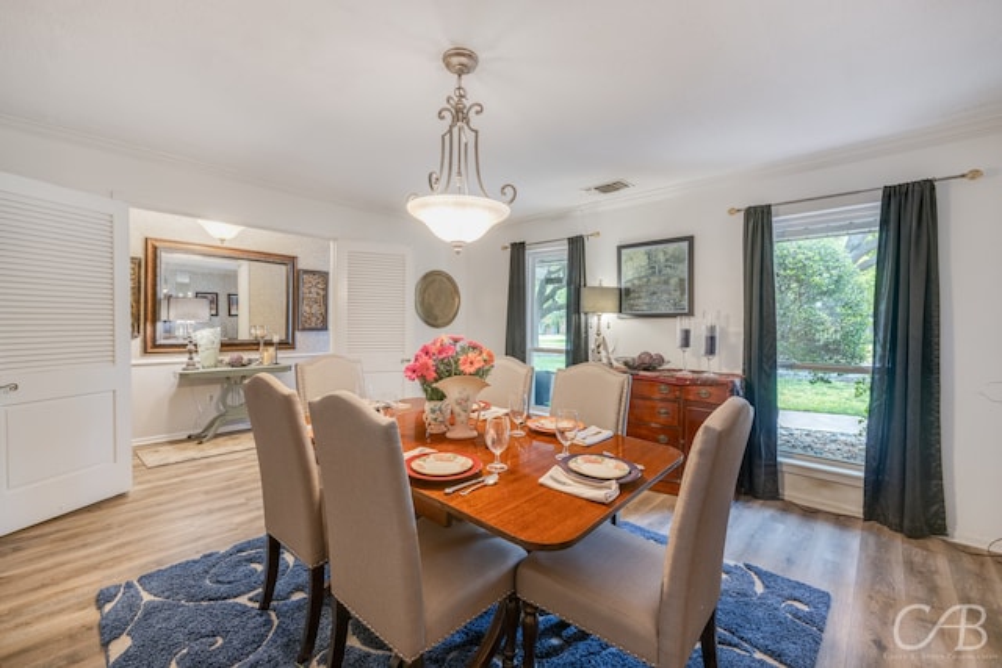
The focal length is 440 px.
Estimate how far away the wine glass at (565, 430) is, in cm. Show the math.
Edges: (565, 409), (565, 456)
Actual size ≈ 18.8 cm
Size in pixels = 456 - 409 = 47 px
Distance = focal length · actual size / size in pixels = 440 · 18.8 / 47 = 176.0 cm
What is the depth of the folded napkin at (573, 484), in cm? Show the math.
Edges: (544, 474), (617, 496)
Actual size ≈ 24.8 cm
Size in pixels = √((617 - 544)² + (496 - 474)²) = 76 px
Distance = focal length · actual size / size in pixels = 440 · 24.8 / 76 = 143.6 cm
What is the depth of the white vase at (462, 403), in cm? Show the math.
Edges: (462, 375), (462, 439)
Actual size ≈ 28.7 cm
Size in pixels = 439 - 375 = 64 px
Distance = focal length · actual size / size in pixels = 440 · 28.7 / 64 = 197.3 cm
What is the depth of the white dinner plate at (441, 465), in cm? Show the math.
Edges: (410, 464), (473, 464)
Actual size ≈ 22.3 cm
Size in pixels = 473 - 410 = 63 px
Distance = focal length · actual size / size in pixels = 440 · 22.3 / 63 = 155.7 cm
